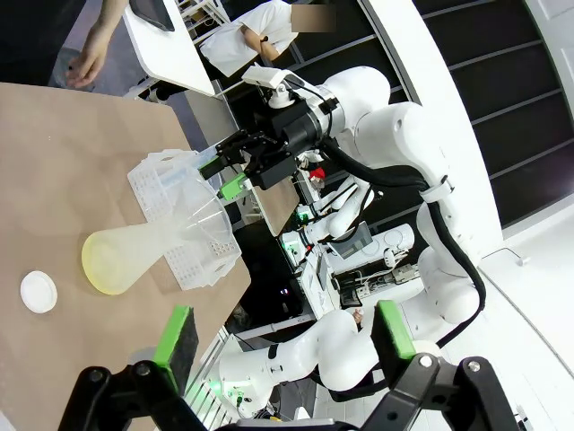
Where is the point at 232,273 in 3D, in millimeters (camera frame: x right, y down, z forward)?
(-144, 143, 883)

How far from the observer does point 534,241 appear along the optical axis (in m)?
3.791

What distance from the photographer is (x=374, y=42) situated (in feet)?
12.845

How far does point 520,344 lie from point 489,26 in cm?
421.3

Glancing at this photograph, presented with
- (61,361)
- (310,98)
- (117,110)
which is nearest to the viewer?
(61,361)

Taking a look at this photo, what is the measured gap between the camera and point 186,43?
4.105 ft

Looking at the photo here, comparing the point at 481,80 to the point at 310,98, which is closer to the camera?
the point at 310,98

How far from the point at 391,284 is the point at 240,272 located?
402.0 cm

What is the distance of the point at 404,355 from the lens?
0.330 ft

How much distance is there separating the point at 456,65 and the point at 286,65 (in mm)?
2416

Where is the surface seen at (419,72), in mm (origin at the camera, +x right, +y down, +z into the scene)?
(1810, -2010, 3797)

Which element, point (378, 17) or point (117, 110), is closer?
point (117, 110)

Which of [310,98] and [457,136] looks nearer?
[310,98]

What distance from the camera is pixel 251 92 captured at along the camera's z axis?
4438 mm

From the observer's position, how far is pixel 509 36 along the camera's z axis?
339.3 centimetres

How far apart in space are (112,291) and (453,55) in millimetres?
4801

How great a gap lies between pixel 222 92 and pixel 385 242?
10.002 ft

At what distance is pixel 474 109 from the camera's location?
151.45 inches

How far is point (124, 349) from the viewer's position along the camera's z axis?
0.428 m

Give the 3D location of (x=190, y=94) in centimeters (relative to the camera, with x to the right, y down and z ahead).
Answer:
(-109.9, -147.7, 348.0)

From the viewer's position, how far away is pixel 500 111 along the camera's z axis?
377.3cm

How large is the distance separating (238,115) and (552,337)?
4.905 metres

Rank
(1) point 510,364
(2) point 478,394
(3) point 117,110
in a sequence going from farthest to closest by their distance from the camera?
(1) point 510,364 > (3) point 117,110 > (2) point 478,394
